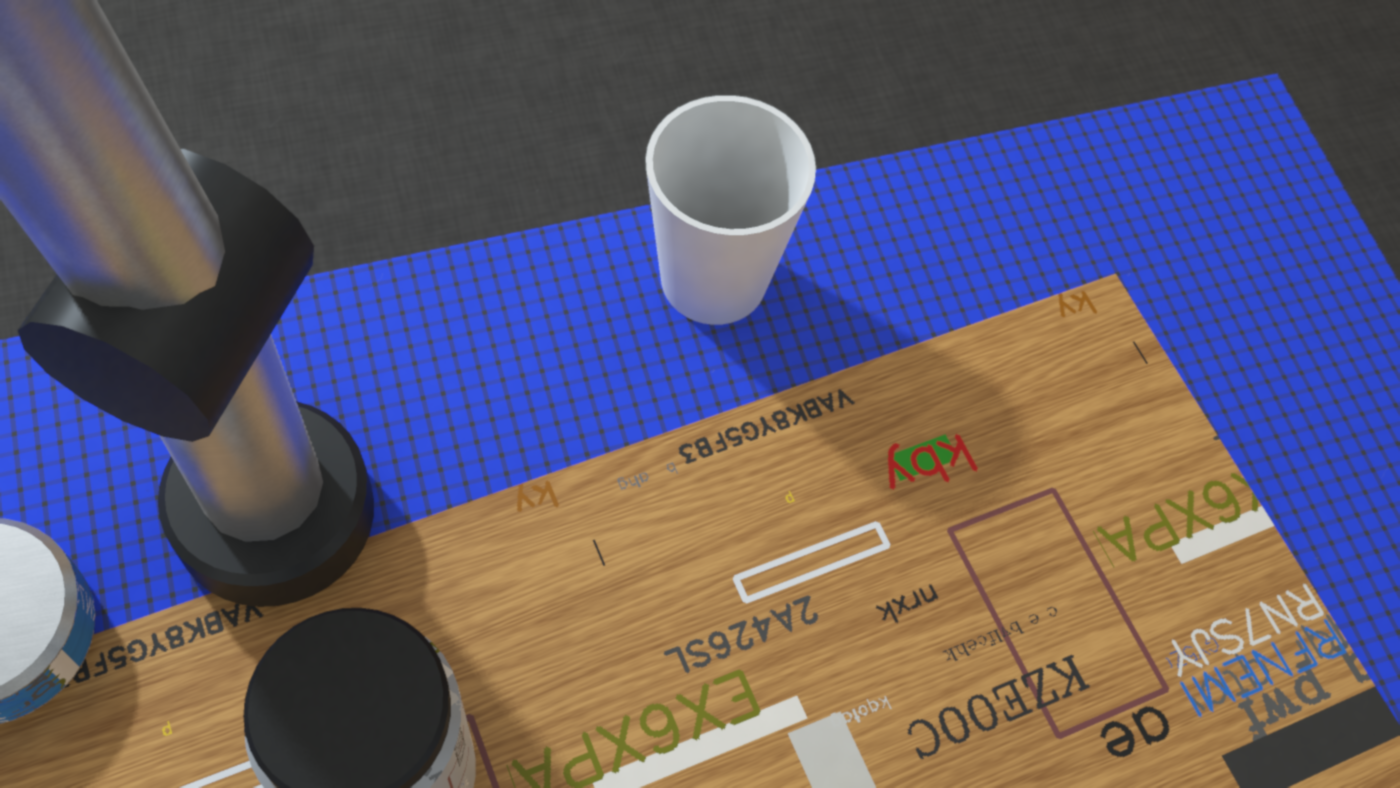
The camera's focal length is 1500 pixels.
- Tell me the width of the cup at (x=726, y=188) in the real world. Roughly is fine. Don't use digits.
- Seventy-three millimetres
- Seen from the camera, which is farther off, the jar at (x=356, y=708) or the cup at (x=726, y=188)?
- The cup
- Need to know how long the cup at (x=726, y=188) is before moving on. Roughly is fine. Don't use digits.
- One hundred ten millimetres
